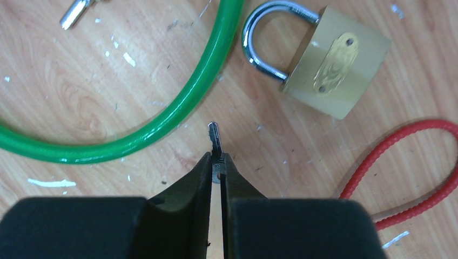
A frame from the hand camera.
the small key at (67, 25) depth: 130 millimeters
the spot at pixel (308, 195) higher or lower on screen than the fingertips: lower
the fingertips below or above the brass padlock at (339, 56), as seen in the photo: below
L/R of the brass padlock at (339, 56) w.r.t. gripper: right
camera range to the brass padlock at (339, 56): 119 millimeters
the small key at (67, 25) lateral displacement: left 84 millimeters
